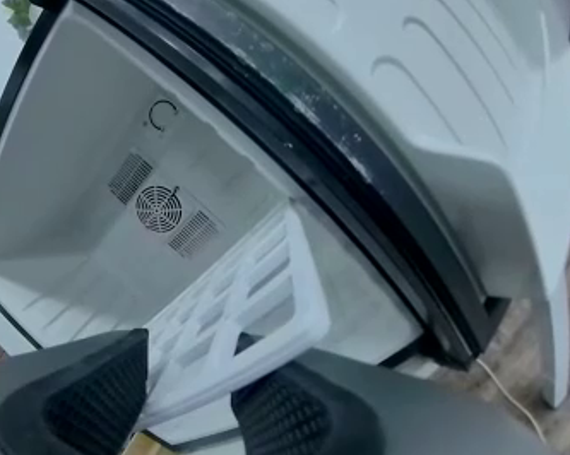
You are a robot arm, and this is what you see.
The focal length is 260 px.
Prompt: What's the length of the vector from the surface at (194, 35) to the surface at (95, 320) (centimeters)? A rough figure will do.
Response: Roughly 40 centimeters.

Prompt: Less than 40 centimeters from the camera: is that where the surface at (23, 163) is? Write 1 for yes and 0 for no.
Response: 1

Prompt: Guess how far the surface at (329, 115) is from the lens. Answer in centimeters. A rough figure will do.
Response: That's 12 centimeters.

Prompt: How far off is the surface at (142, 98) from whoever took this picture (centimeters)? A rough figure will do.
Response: Estimated at 30 centimeters.

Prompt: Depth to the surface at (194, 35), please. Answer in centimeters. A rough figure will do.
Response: Its depth is about 10 centimeters.

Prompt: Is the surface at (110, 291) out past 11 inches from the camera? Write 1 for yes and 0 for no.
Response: 1

